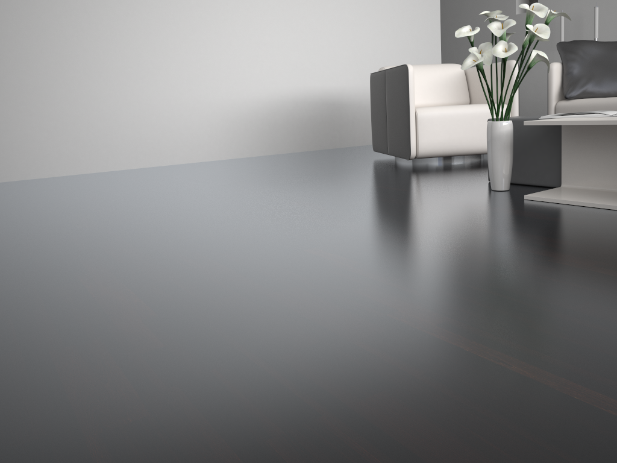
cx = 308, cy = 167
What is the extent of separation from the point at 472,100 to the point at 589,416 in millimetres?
3521

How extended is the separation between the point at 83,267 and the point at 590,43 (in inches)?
151

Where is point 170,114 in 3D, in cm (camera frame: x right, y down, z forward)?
(-115, -44, 440)

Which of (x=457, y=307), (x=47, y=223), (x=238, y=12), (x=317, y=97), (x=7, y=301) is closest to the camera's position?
(x=457, y=307)

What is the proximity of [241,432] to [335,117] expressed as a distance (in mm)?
4749

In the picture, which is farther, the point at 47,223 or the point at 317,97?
the point at 317,97

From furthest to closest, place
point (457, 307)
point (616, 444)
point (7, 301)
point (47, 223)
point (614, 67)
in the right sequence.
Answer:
point (614, 67) > point (47, 223) > point (7, 301) > point (457, 307) > point (616, 444)

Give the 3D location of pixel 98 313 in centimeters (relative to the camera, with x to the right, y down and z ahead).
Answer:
(-44, 31, 112)

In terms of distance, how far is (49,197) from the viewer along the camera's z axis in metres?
2.88

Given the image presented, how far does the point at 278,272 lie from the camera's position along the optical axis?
134 centimetres

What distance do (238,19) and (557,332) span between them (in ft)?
13.8

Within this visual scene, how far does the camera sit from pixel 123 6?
13.6ft

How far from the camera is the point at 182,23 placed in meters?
4.41

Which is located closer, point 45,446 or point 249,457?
point 249,457

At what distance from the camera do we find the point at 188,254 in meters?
1.55

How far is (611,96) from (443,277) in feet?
10.6

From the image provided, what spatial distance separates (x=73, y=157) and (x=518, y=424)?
393cm

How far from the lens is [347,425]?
2.23 ft

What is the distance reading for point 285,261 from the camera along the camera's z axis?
1.43 meters

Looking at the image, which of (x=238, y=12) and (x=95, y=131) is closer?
(x=95, y=131)

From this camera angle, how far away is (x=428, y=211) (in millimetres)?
2005

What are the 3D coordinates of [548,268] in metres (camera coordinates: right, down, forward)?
(0.57, 0.24, 1.26)

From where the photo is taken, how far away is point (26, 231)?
2009 millimetres
